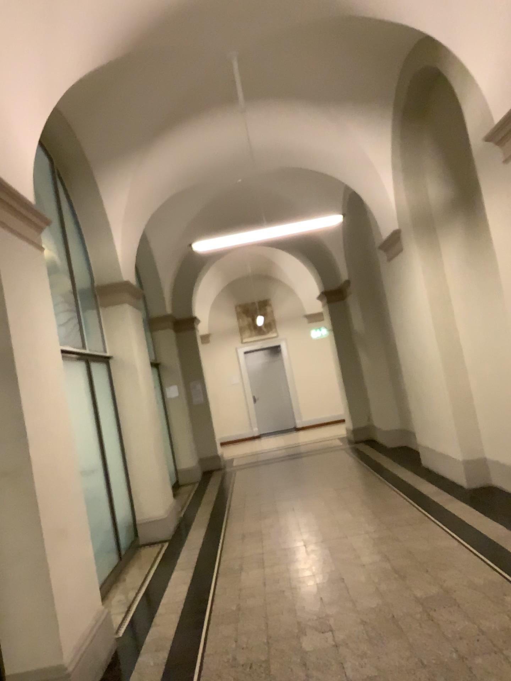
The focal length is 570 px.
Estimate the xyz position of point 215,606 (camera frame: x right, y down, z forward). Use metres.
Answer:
(-0.28, 2.00, 4.17)

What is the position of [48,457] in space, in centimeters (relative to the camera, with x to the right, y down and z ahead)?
(-123, 74, 340)

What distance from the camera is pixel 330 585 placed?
416 cm

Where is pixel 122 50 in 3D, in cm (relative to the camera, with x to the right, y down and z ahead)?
(-114, -245, 496)

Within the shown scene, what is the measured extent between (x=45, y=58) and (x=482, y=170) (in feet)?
10.8

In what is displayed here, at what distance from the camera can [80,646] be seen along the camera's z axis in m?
3.28

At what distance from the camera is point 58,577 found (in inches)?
126

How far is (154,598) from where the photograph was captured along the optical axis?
453 centimetres

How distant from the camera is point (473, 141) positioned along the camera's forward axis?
445cm

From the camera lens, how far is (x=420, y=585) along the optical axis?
387 cm

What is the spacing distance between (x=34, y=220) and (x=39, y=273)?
0.37 meters

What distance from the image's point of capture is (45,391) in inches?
136

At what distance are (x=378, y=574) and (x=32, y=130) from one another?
3940 mm

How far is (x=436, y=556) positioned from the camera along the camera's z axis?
14.2 ft

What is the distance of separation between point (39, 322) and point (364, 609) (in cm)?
274

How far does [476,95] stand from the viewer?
4246 mm
